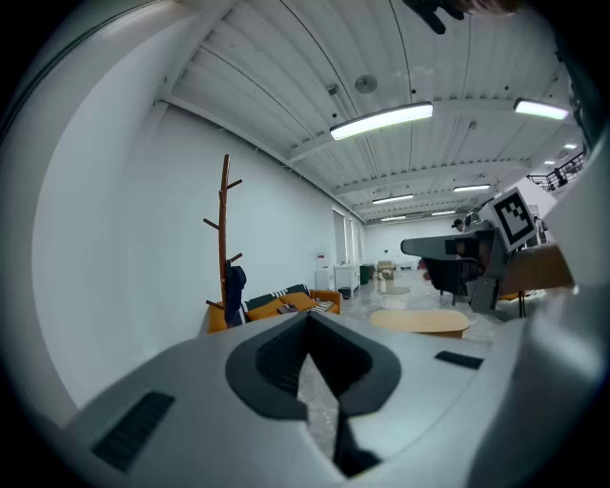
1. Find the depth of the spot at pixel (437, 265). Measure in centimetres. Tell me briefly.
About 16.6cm from the camera.
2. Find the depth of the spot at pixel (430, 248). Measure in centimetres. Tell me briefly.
About 14.7cm from the camera.
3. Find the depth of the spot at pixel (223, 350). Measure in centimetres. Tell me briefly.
About 5.4cm from the camera.
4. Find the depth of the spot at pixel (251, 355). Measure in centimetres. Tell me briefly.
About 5.3cm from the camera.
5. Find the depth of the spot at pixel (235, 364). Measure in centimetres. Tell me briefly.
About 4.6cm from the camera.
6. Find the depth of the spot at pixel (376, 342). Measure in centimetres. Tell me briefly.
About 6.1cm from the camera.
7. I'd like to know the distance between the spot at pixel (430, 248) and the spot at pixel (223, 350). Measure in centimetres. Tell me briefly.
The distance is about 22.0cm.
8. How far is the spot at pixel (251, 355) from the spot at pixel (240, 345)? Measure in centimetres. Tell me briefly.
1.0cm or so.
